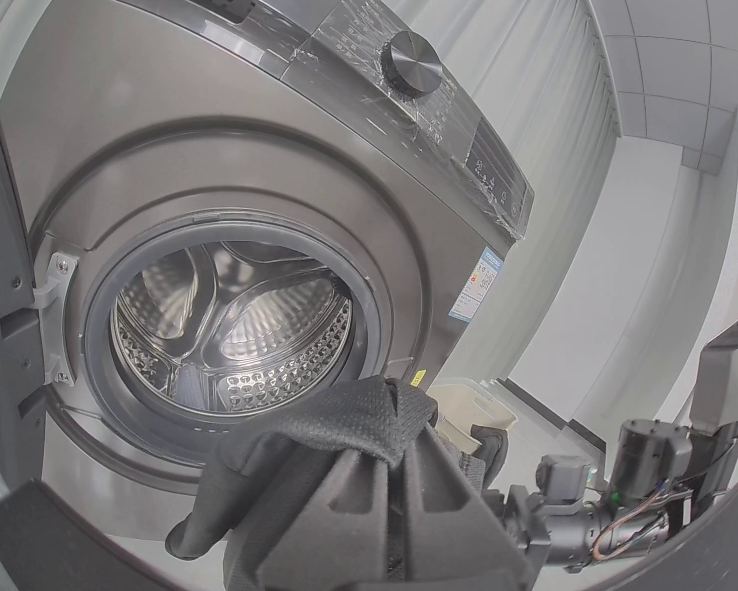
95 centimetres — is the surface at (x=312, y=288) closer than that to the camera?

yes

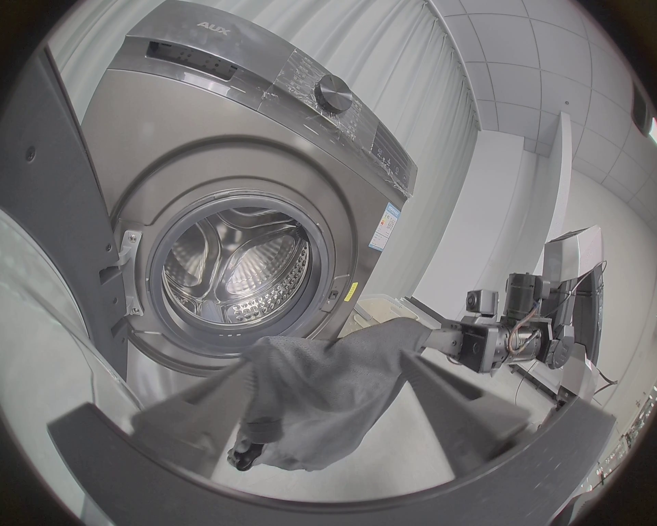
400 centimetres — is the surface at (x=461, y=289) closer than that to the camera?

yes

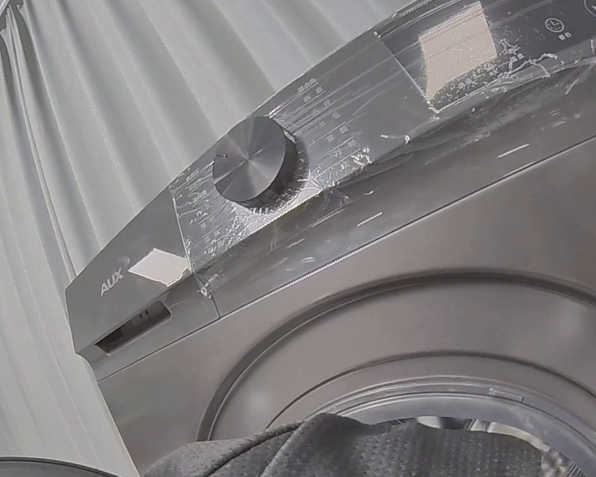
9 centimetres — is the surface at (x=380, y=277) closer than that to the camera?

no

